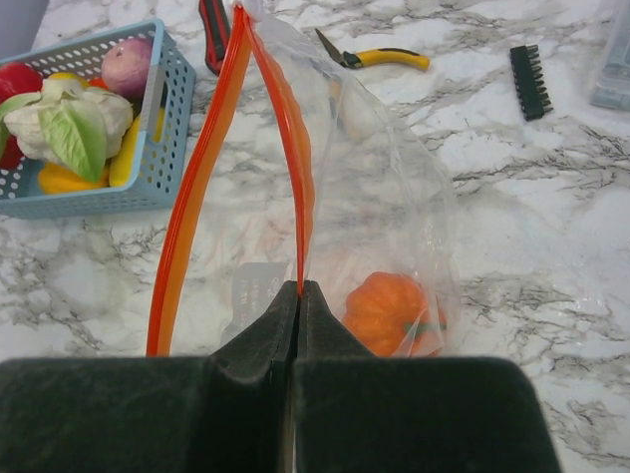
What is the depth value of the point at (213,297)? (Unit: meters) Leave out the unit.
0.422
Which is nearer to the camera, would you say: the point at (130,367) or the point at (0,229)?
point at (130,367)
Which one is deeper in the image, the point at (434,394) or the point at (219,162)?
point at (219,162)
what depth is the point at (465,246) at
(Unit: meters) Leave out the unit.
0.349
